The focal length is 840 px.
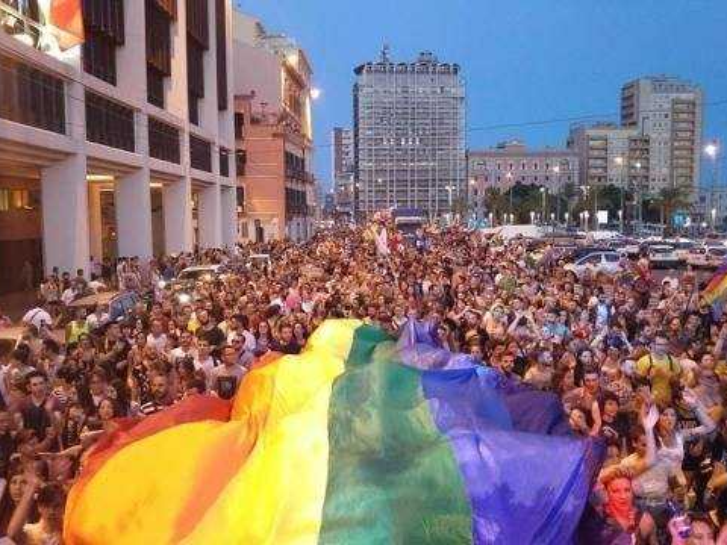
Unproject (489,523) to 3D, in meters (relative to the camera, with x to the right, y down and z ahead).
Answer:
(0.79, 1.56, 5.24)

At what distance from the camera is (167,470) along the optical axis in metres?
6.23

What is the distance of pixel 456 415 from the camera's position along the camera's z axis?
6920 mm

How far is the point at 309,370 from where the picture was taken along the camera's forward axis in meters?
8.72

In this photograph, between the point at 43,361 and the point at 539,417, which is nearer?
the point at 539,417

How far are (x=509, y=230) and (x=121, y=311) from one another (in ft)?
170

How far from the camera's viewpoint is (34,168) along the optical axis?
28338mm

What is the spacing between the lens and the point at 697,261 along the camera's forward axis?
136 feet

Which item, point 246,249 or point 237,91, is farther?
point 237,91

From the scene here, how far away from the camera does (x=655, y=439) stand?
7.07 metres

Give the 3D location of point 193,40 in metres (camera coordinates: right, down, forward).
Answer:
(-8.81, -12.02, 43.33)

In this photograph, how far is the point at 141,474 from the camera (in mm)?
6154

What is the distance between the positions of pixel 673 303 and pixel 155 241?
3974 centimetres

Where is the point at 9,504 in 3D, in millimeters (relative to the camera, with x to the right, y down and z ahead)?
(-2679, 1761, 6324)

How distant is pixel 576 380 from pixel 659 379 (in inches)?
37.7

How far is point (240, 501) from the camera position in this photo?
549 centimetres

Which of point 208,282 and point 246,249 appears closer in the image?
point 208,282

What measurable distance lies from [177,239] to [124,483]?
35.9m

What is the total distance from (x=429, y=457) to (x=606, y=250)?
110 ft

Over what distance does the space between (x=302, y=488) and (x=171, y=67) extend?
120ft

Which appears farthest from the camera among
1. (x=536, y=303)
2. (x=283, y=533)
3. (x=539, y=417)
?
(x=536, y=303)

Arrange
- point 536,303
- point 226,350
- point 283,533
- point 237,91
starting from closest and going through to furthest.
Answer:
1. point 283,533
2. point 226,350
3. point 536,303
4. point 237,91

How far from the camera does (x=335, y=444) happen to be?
605 cm
